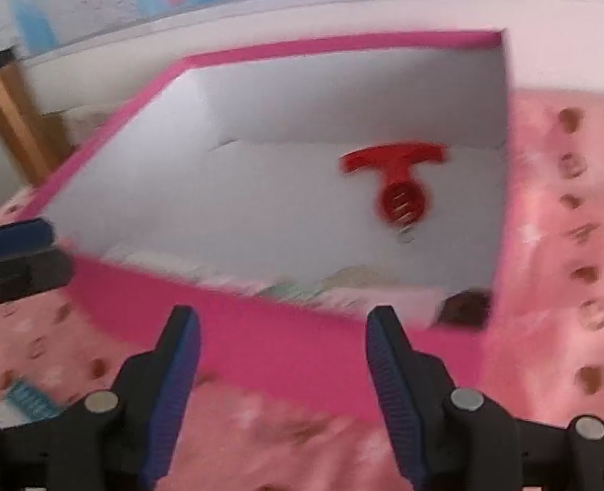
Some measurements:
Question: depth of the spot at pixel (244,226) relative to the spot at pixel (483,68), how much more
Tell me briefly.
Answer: It's 6.5 centimetres deeper.

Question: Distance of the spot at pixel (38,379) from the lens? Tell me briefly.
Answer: The camera is 27.7 centimetres from the spot at pixel (38,379).

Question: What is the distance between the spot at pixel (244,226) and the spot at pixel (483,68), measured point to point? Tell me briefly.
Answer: Close to 21.8 centimetres.

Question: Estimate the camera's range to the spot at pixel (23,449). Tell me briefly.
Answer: Its depth is about 6.4 centimetres.

